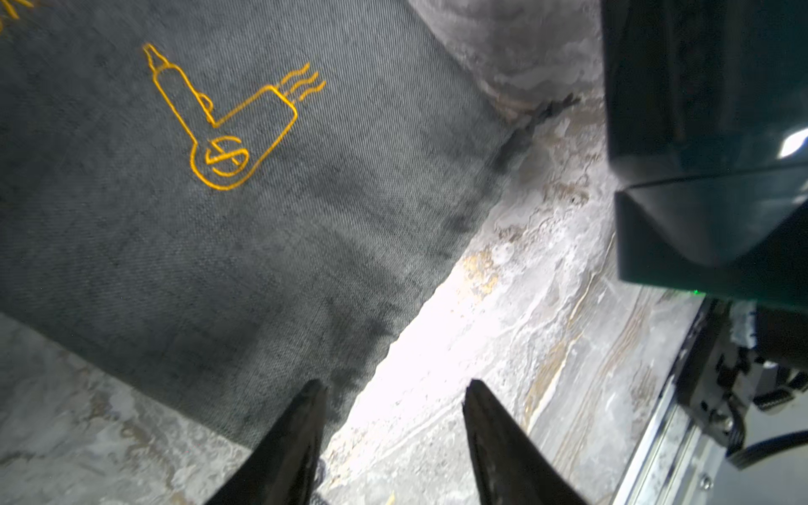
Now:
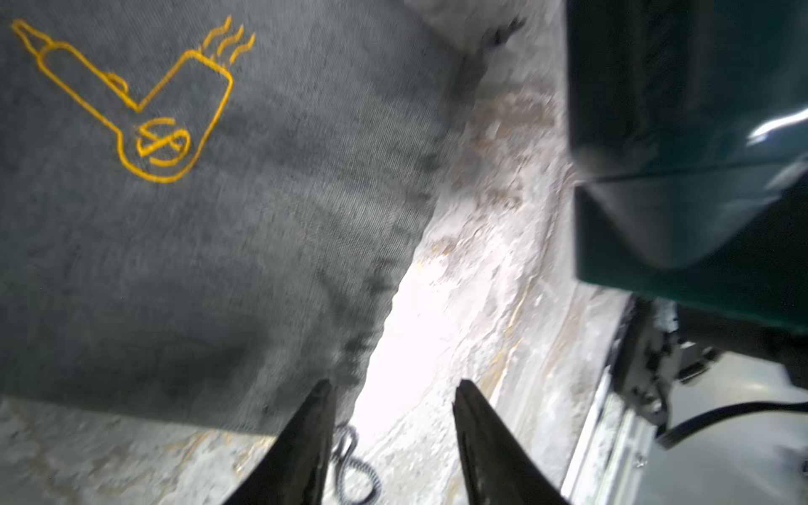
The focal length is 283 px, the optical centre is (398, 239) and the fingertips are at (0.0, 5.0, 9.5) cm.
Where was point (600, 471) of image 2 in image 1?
[660, 484]
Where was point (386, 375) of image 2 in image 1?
[436, 350]
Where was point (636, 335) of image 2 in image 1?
[706, 348]
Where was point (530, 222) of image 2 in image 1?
[595, 219]
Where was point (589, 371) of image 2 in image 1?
[652, 378]
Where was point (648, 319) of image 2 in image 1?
[723, 332]
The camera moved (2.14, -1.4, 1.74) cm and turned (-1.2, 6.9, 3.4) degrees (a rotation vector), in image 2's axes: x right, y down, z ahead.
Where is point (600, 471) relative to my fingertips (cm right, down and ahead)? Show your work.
In image 1: (660, 484)
Lens distortion: small
With the camera's turn undone = (660, 484) rotated by (1.2, -6.9, -3.4) degrees = (611, 438)
Disparity in y = 438 − 471 = -33 px
Pixels from centre = 438 − 239 = 199 px
Depth = (focal length × move down − pixels from centre × move ahead) / disparity = (283 × (-1.4) − 199 × 1.74) / (-33) = (-396.2 − 346.26) / (-33) = -742.46 / (-33) = 22.5 cm
Right of the camera ≈ 16.1 cm
Down from the camera ≈ 17.3 cm
From the fingertips = (right, down, depth) − fingertips = (16.1, 17.3, 22.5) − (0.0, 5.0, 9.5) = (16.1, 12.3, 13.0) cm
Between the fingers? no
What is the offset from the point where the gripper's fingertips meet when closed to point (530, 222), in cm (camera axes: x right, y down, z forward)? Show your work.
In image 1: (595, 219)
Lens distortion: small
With the camera's turn undone = (595, 219) rotated by (1.2, -6.9, -3.4) degrees = (547, 205)
Disparity in x = 547 − 530 = 17 px
Pixels from centre = 547 − 398 = 149 px
Depth = (focal length × move right − pixels from centre × move ahead) / disparity = (283 × 2.14 − 149 × 1.74) / 17 = (605.62 − 259.26) / 17 = 346.36 / 17 = 20.4 cm
Right of the camera = (x − centre x) × depth / focal length = (530 − 398) × 20.4 / 283 = 9.5 cm
Down from the camera = (y − centre y) × depth / focal length = (222 − 239) × 20.4 / 283 = -1.2 cm
From the fingertips = (right, down, depth) − fingertips = (9.5, -1.2, 20.4) − (0.0, 5.0, 9.5) = (9.5, -6.2, 10.9) cm
Between the fingers? no
